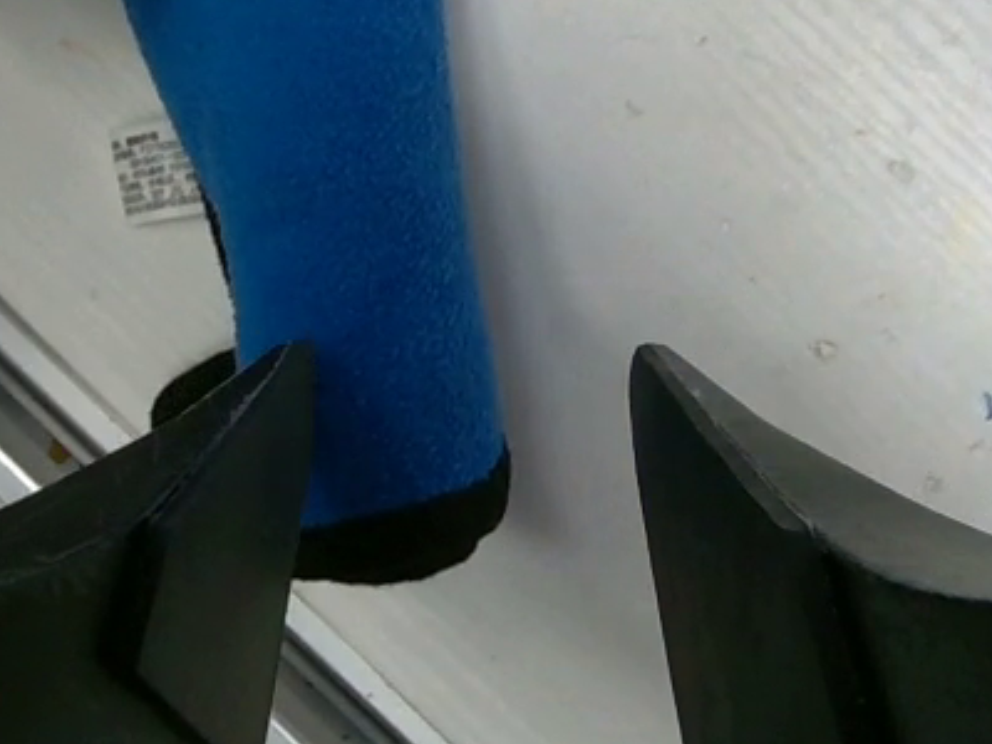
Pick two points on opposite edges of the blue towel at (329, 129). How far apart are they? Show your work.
Physical size ≈ 4.9 cm
Endpoints: (183, 151), (453, 112)
Size in the image = √((453 − 183)² + (151 − 112)²) = 273 px
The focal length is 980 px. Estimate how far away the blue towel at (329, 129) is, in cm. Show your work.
Depth = focal length × physical size ÷ size in the image = 980 × 4.9 ÷ 273 = 17.6 cm
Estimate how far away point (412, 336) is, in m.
0.164
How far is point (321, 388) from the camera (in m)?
0.161
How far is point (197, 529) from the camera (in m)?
0.087
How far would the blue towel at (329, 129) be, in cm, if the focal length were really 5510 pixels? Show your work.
Depth = focal length × physical size ÷ size in the image = 5510 × 4.9 ÷ 273 = 98.9 cm
